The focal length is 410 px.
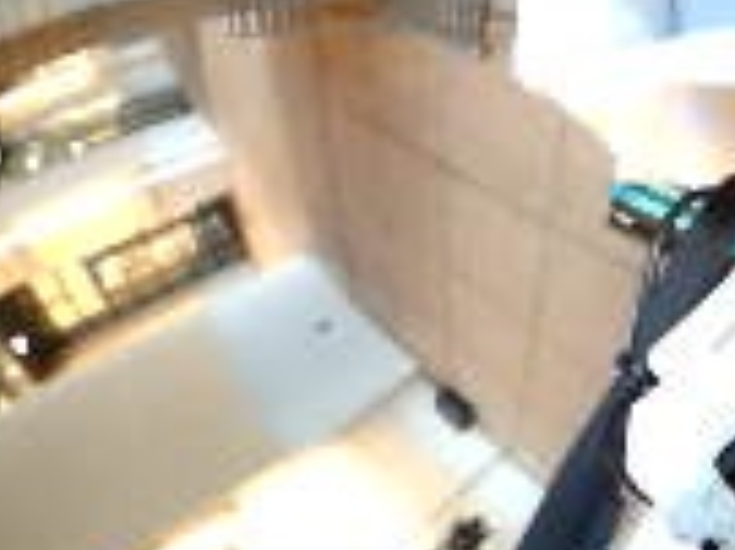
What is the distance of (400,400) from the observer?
3.509 metres

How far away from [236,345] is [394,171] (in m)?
2.619

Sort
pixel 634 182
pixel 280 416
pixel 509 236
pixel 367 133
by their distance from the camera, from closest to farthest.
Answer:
pixel 634 182
pixel 509 236
pixel 367 133
pixel 280 416

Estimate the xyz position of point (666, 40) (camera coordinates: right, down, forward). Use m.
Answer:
(0.189, -0.151, 0.192)

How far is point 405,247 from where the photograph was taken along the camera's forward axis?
271.9cm

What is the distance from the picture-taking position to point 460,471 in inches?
120.87

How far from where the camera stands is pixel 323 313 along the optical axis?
4235 mm

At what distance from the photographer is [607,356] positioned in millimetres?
1624

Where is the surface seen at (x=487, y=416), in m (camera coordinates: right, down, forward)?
(0.808, 1.063, 2.966)

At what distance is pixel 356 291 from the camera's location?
397.7 cm

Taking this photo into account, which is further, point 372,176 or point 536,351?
point 372,176

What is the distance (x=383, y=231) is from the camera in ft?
9.475

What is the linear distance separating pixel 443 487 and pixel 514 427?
0.769 metres

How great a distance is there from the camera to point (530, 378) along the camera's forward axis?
222.5 cm

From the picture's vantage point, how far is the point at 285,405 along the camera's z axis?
12.050ft

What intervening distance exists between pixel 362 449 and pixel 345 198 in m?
1.937

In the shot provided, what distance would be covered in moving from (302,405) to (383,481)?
3.056ft

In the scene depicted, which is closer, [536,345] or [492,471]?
[536,345]

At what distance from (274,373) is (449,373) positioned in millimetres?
1635

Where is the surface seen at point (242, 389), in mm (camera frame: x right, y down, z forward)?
(-1142, 1025, 3856)

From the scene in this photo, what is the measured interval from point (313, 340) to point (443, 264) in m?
2.022

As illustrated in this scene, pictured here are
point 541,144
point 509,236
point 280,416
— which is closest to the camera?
point 541,144

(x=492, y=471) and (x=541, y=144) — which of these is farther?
(x=492, y=471)
